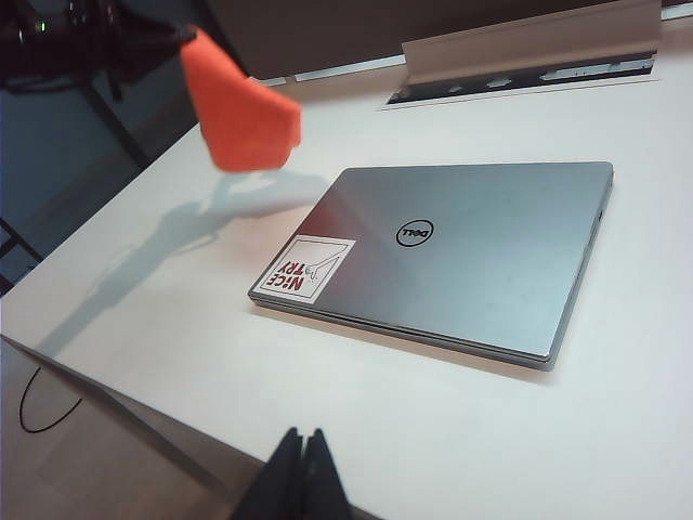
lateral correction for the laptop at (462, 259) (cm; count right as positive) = +10.3
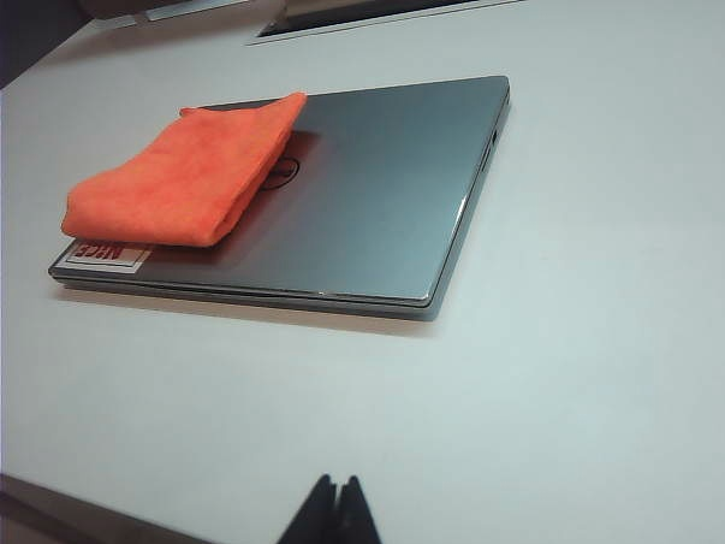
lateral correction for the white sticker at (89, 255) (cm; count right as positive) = -23.3
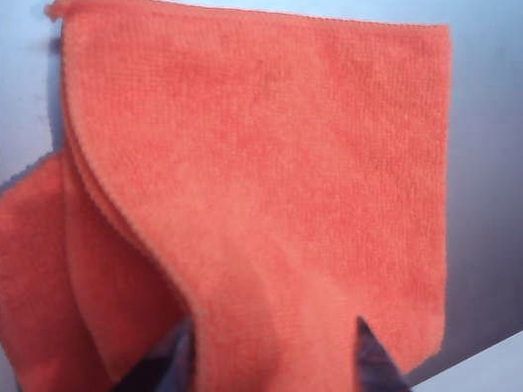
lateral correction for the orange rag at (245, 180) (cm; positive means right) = -1.8
